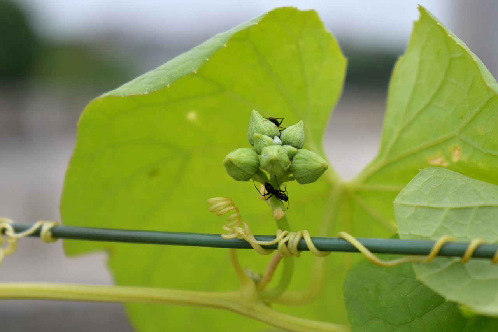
* **the green flower bud at pixel (307, 166) est. width:** 1 centimeter
* **the cluster of green flower buds estimated length:** 3 centimeters
* **the tendril wrapped around wire at pixel (248, 236) length estimate:** 4 centimeters
* **Euclidean the thick plant stem at pixel (286, 260)–the cluster of green flower buds at pixel (275, 153):** 5 centimeters
